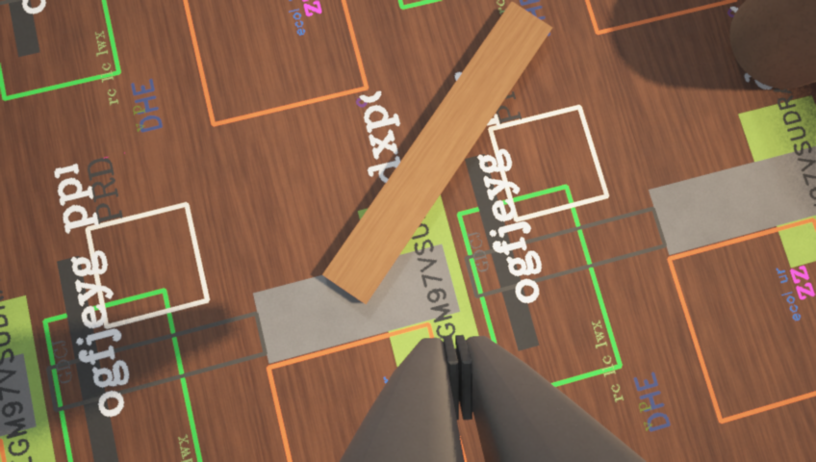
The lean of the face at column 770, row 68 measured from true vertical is 7 deg.
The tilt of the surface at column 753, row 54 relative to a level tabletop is 83 deg.
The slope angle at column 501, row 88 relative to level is 0 deg.
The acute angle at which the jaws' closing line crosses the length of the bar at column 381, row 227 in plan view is 54 deg.
